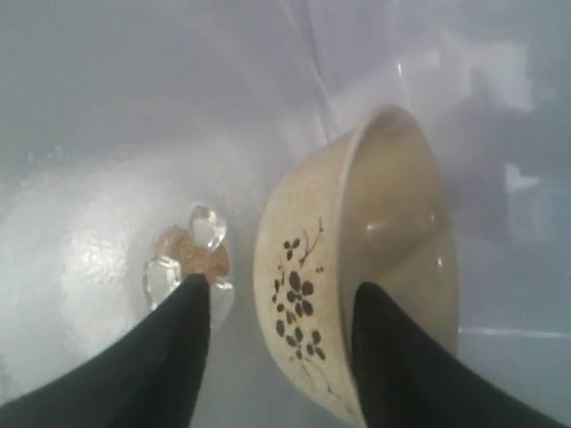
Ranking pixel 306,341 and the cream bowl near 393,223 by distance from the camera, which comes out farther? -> cream bowl near 393,223
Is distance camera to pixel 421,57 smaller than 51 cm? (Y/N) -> Y
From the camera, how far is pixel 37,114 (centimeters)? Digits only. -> 12.3
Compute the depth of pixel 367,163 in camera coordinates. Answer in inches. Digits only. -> 7.3
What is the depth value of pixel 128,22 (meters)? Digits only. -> 0.149
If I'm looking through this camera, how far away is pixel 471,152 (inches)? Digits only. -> 8.9
